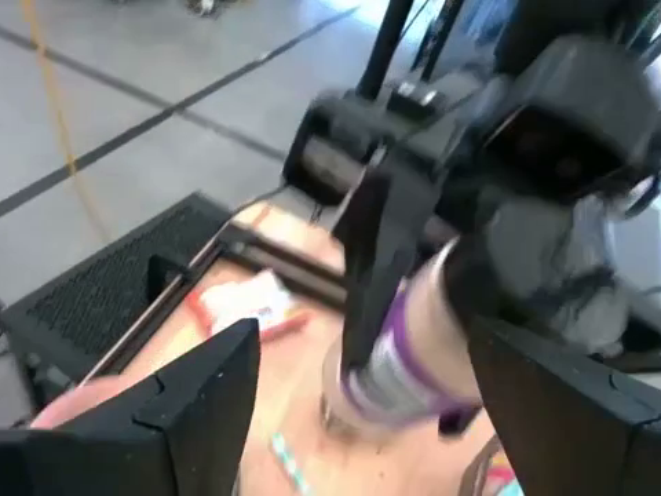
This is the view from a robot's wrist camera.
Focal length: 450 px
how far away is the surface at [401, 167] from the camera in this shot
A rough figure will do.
Looks like 0.18 m.
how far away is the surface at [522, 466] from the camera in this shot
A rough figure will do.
Looks like 0.08 m.
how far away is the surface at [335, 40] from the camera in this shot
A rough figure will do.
Looks like 4.42 m.
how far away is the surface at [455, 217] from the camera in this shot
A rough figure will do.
Looks like 0.20 m.
